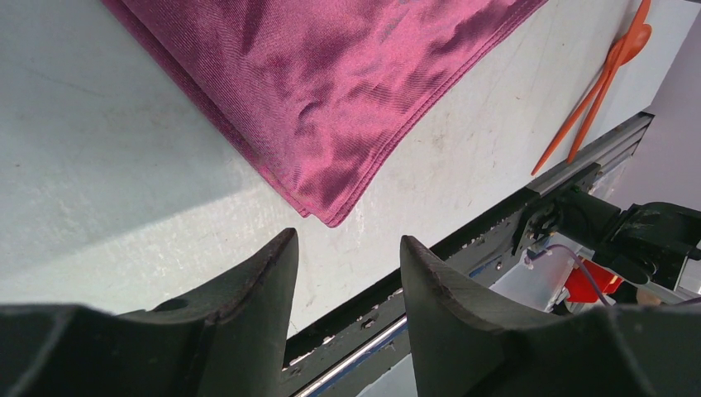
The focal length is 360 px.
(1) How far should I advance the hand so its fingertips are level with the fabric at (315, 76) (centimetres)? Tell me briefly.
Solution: Looks like 5.5cm.
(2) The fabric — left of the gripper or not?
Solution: Yes
